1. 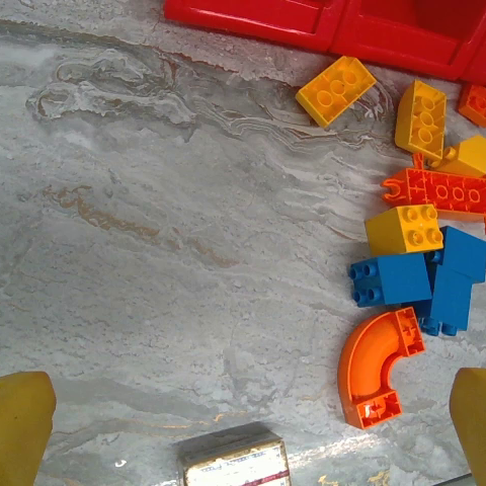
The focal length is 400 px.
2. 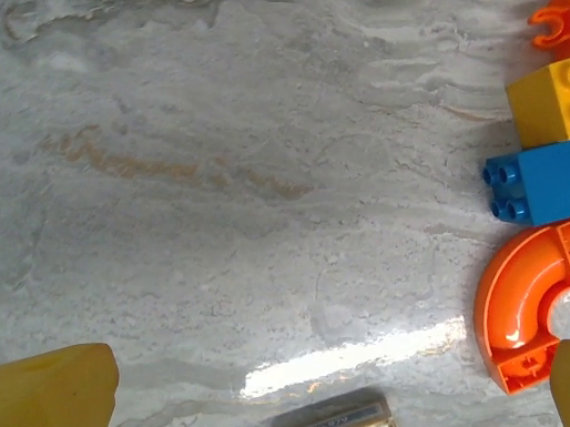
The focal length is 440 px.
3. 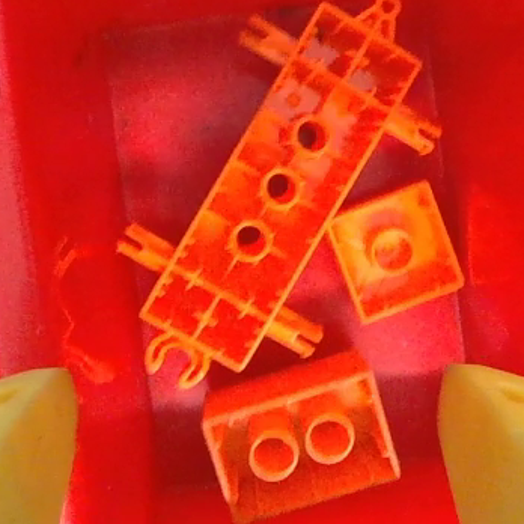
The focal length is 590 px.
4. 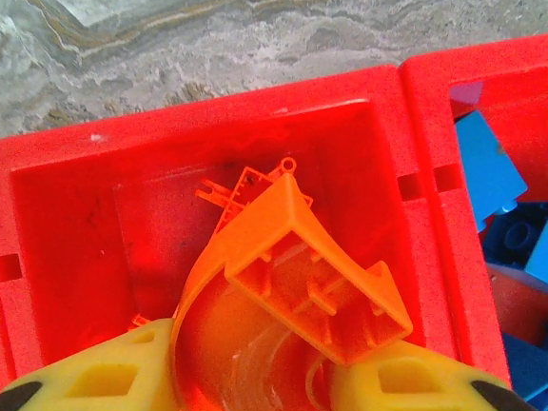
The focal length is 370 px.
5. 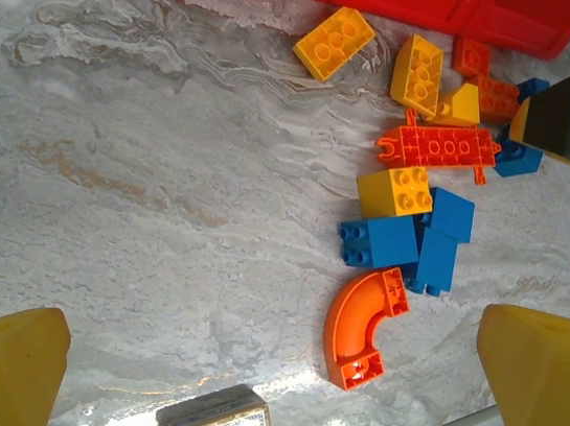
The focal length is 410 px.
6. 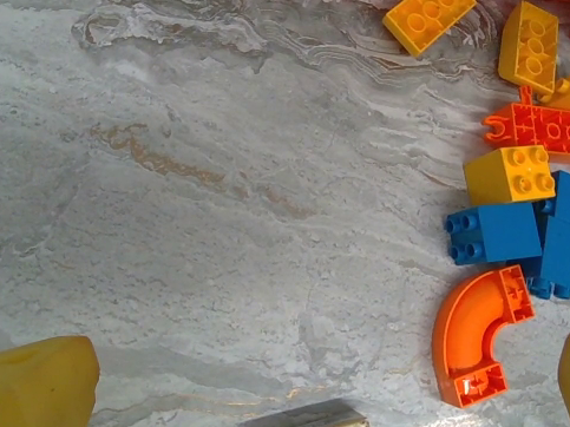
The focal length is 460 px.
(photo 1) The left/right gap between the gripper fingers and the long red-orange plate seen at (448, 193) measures 6 inches right.
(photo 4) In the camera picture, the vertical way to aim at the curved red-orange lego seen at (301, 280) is up.
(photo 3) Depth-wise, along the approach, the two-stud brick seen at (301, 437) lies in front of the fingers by 2 inches.
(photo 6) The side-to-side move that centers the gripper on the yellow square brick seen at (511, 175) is 4 inches right.
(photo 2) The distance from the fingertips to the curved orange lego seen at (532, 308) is 6 inches.
